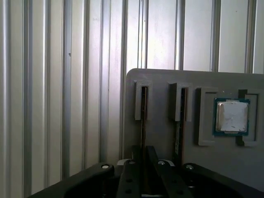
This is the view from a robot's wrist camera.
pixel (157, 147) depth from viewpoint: 16.8 centimetres.
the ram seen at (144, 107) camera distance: 15.1 centimetres.
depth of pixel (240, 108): 15.8 centimetres.
